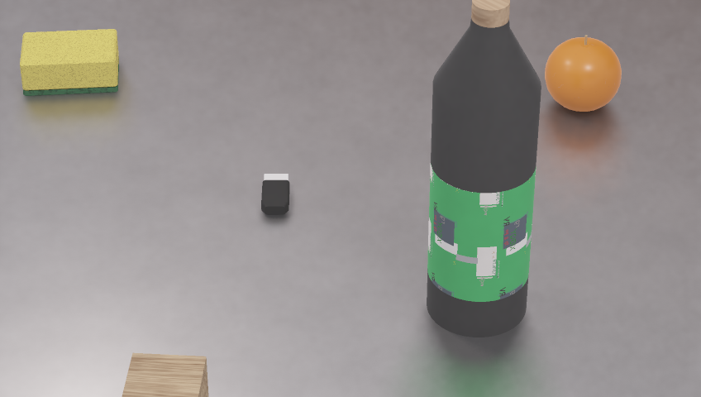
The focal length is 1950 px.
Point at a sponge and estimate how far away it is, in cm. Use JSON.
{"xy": [69, 62], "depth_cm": 197.3}
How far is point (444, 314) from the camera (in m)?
1.689
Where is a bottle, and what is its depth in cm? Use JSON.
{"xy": [482, 178], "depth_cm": 158.8}
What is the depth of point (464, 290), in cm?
166.1
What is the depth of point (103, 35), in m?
2.013
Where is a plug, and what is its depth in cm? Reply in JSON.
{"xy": [275, 194], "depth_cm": 183.4}
